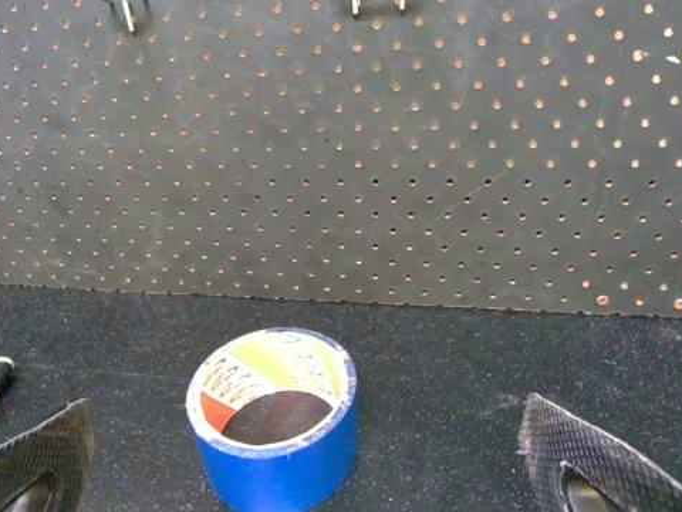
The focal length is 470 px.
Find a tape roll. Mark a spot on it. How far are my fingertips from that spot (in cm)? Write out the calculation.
Where the fingertips would meet: pixel (308, 403), depth ≈ 9.9 cm
Tape roll: pixel (273, 384), depth ≈ 30.2 cm
Ahead = object depth - fingertip depth = 30.2 - 9.9 = 20.3 cm
Right of the fingertips ≈ -2.2 cm
Down from the fingertips ≈ 5.0 cm
Straight-line distance = sqrt(ahead^2 + right^2 + down^2) = sqrt(20.3^2 + (-2.2)^2 + 5.0^2) = 21.0 cm
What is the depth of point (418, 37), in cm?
29.1
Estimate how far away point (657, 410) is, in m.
0.272
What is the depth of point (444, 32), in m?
0.286
